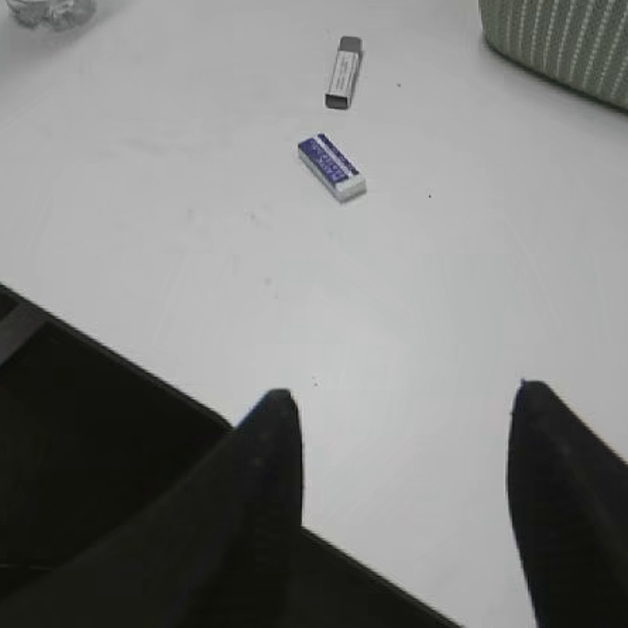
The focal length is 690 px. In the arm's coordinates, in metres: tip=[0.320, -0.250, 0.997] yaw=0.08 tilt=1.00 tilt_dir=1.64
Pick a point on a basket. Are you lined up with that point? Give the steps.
Basket: at (625, 48)
Going straight down, the gripper lands at: (396, 619)
Gap right in the image: about 0.145 m
Gap up in the image: about 0.319 m
Image right, in the arm's axes = (cos(yaw), sin(yaw)) = (cos(0.08), sin(0.08)) = (0.997, 0.080)
Image up, in the arm's axes = (-sin(yaw), cos(yaw)) = (-0.080, 0.997)
Move = gap right * image right + gap up * image up = 0.145 * (0.997, 0.080) + 0.319 * (-0.080, 0.997) = (0.119, 0.330) m
Goal = tip + move = (0.320, -0.250) + (0.119, 0.330) = (0.439, 0.080) m
Distance to move = sqrt(0.119^2 + 0.330^2) = 0.351 m
Lined up (within 0.02 m)? 0.351 >= 0.02, so no
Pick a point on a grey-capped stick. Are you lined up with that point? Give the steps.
Grey-capped stick: at (343, 71)
Going straight down, the gripper lands at: (396, 619)
Gap right in the image: about -0.034 m
Gap up in the image: about 0.341 m
Image right, in the arm's axes = (cos(yaw), sin(yaw)) = (cos(0.08), sin(0.08)) = (0.997, 0.080)
Image up, in the arm's axes = (-sin(yaw), cos(yaw)) = (-0.080, 0.997)
Move = gap right * image right + gap up * image up = -0.034 * (0.997, 0.080) + 0.341 * (-0.080, 0.997) = (-0.061, 0.337) m
Goal = tip + move = (0.320, -0.250) + (-0.061, 0.337) = (0.259, 0.087) m
Distance to move = sqrt((-0.061)^2 + 0.337^2) = 0.342 m
Lined up (within 0.02 m)? 0.342 >= 0.02, so no
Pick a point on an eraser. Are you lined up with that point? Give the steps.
Eraser: at (332, 167)
Going straight down, the gripper lands at: (396, 619)
Gap right in the image: about -0.038 m
Gap up in the image: about 0.251 m
Image right, in the arm's axes = (cos(yaw), sin(yaw)) = (cos(0.08), sin(0.08)) = (0.997, 0.080)
Image up, in the arm's axes = (-sin(yaw), cos(yaw)) = (-0.080, 0.997)
Move = gap right * image right + gap up * image up = -0.038 * (0.997, 0.080) + 0.251 * (-0.080, 0.997) = (-0.058, 0.247) m
Goal = tip + move = (0.320, -0.250) + (-0.058, 0.247) = (0.262, -0.003) m
Distance to move = sqrt((-0.058)^2 + 0.247^2) = 0.254 m
Lined up (within 0.02 m)? 0.254 >= 0.02, so no
